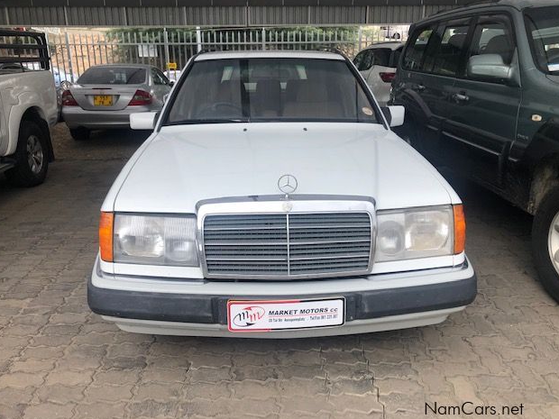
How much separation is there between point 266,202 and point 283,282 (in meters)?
0.38

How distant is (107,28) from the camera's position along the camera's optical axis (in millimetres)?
15225

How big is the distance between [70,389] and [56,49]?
52.0 ft

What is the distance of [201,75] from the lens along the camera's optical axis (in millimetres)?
3767

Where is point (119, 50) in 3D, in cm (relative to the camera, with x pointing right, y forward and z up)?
(-507, 1572, 506)

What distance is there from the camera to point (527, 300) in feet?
10.8

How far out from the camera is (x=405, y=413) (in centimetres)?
231

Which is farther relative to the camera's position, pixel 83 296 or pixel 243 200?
pixel 83 296

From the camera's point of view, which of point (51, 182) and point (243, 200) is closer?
point (243, 200)

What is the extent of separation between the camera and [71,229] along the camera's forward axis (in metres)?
4.69

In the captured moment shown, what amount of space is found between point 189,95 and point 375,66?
6981mm

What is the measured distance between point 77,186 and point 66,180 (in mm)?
435

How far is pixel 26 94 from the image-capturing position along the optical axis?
5.70m

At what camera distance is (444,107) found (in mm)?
4621

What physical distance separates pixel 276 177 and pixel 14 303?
2116mm

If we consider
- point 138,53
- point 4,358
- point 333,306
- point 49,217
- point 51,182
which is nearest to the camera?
point 333,306

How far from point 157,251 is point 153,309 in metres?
0.27

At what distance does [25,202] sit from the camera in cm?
559

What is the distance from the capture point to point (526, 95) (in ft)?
11.3

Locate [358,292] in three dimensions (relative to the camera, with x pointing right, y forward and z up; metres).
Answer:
(0.36, 2.25, -0.38)

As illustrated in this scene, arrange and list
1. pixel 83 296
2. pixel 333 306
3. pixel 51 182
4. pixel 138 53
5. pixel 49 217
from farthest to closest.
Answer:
pixel 138 53 > pixel 51 182 > pixel 49 217 > pixel 83 296 > pixel 333 306

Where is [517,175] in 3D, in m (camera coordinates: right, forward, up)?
(1.72, 3.60, 0.25)
